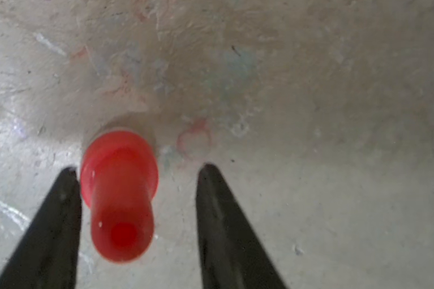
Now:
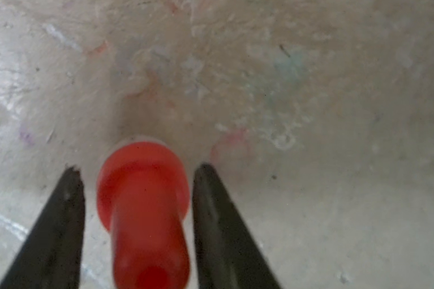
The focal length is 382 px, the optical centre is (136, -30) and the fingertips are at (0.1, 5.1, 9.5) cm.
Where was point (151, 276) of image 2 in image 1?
[123, 233]
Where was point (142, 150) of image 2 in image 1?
[118, 139]
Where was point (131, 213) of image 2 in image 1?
[109, 189]
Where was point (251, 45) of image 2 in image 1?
[207, 47]
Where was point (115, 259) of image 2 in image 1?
[94, 224]
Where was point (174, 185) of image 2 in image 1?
[146, 167]
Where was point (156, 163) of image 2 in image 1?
[131, 149]
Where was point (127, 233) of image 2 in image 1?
[105, 205]
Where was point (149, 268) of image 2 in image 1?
[121, 227]
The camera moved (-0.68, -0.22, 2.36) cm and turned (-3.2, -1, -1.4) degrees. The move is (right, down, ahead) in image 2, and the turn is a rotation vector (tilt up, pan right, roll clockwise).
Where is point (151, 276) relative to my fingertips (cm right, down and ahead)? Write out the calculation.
Same point in image 1: (123, 233)
Lens distortion: small
Corrected for the turn = (123, 233) rotated by (3.2, 1, 1.4) degrees = (124, 202)
Disparity in y = 202 - 276 = -74 px
Pixels from centre = 202 - (-30) = 232 px
Depth = (focal length * move down - pixels from centre * move ahead) / disparity = (382 * (-0.22) - 232 * 2.36) / (-74) = (-84.04 - 547.52) / (-74) = -631.56 / (-74) = 8.5 cm
Right of the camera ~ 0.3 cm
Down from the camera ~ 6.4 cm
Offset = (right, down, depth) - fingertips = (0.3, 6.4, 8.5) - (0.1, 5.1, 9.5) = (0.2, 1.3, -1.0) cm
Between the fingers? yes
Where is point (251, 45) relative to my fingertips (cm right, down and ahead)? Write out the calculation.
Same point in image 1: (207, 47)
Lens distortion: small
Corrected for the turn = (207, 47) rotated by (3.2, 1, 1.4) degrees = (212, 27)
Disparity in x = 212 - 251 = -39 px
Pixels from centre = 212 - 136 = 76 px
Depth = (focal length * move right - pixels from centre * move ahead) / disparity = (382 * (-0.68) - 76 * 2.36) / (-39) = (-259.76 - 179.36) / (-39) = -439.12 / (-39) = 11.3 cm
Right of the camera = (x - centre x) * depth / focal length = (251 - 136) * 11.3 / 382 = 3.4 cm
Down from the camera = (y - centre y) * depth / focal length = (45 - (-30)) * 11.3 / 382 = 2.2 cm
Offset = (right, down, depth) - fingertips = (3.4, 2.2, 11.3) - (0.1, 5.1, 9.5) = (3.3, -2.9, 1.8) cm
Between the fingers? no
